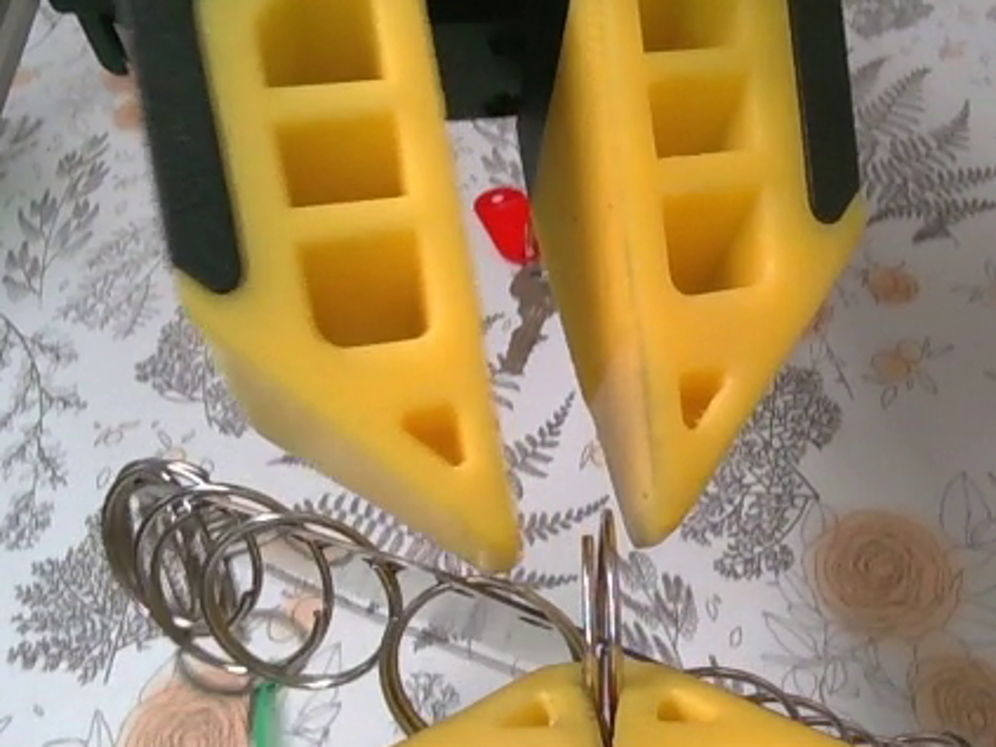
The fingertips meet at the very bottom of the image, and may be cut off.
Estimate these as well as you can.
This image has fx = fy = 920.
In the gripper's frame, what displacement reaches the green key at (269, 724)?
8.7 centimetres to the left, then 12.0 centimetres down, then 11.3 centimetres forward.
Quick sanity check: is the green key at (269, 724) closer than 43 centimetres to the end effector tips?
Yes.
